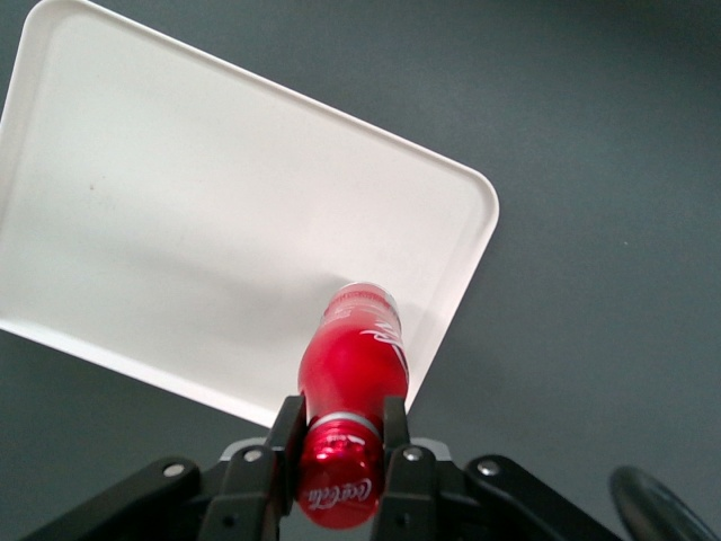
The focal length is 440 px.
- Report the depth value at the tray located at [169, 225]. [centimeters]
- 34.2 cm
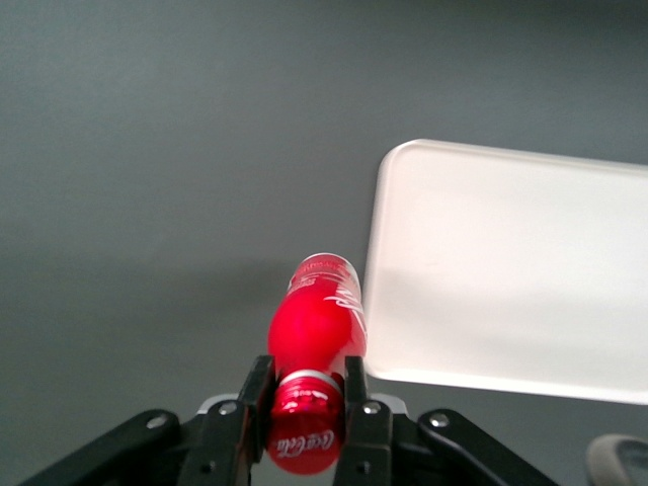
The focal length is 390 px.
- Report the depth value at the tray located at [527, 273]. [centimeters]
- 41.6 cm
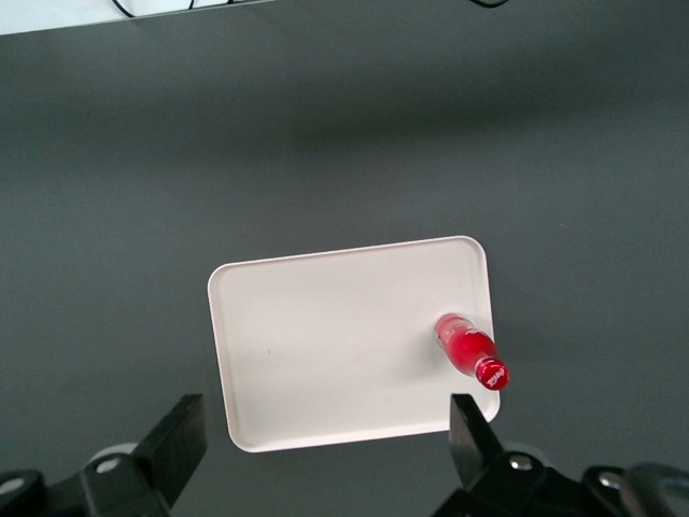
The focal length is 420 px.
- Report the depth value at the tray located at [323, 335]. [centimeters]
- 57.0 cm
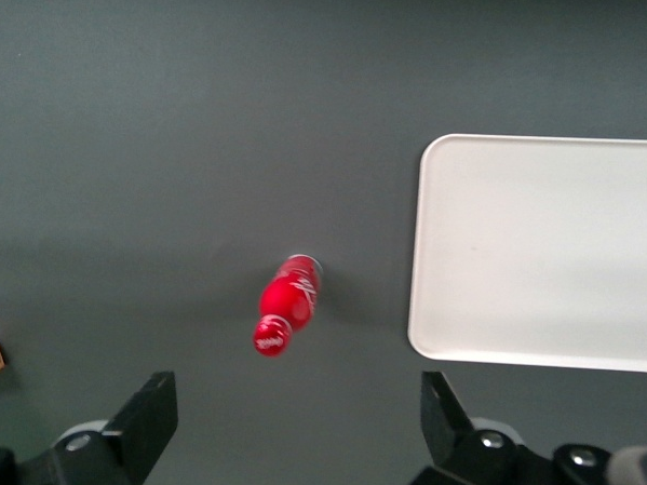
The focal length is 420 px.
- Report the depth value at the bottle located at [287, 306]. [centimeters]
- 33.9 cm
